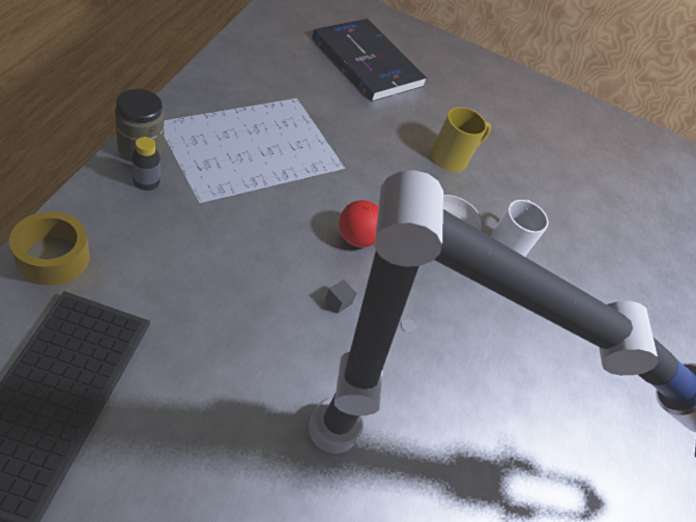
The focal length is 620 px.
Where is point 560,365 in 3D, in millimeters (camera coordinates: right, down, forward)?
(364, 178, 1056)

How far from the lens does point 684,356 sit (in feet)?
3.721

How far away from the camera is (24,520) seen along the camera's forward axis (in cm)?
72.5

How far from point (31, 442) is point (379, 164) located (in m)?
0.777

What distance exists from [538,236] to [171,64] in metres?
1.882

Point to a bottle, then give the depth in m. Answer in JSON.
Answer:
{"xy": [146, 165], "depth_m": 1.022}

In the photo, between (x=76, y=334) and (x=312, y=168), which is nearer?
(x=76, y=334)

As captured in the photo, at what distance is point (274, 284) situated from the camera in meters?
1.017

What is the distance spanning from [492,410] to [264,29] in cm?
98.0

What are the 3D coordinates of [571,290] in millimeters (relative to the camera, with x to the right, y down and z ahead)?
(218, 29, 604)

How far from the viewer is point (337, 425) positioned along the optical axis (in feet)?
2.726

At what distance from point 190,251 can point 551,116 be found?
94.8 centimetres

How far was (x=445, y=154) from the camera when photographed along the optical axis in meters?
1.259

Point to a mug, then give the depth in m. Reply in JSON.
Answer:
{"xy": [525, 219], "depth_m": 1.158}

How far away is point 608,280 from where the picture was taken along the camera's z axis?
1.206m

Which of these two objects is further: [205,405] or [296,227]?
[296,227]

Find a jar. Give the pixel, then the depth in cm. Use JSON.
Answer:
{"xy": [139, 120], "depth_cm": 102.7}

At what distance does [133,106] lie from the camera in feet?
3.386

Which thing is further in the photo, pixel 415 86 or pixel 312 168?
pixel 415 86

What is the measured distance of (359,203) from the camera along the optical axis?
1.067 metres
